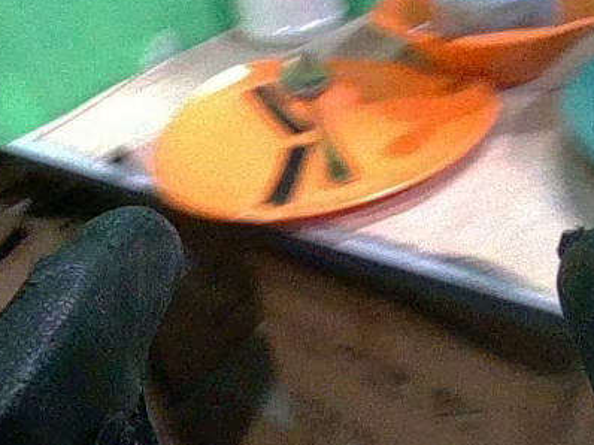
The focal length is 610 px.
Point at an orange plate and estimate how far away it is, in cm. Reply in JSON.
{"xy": [396, 126], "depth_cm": 38.2}
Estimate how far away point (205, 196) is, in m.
0.33
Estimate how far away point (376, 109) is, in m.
0.41
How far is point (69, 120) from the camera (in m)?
0.48
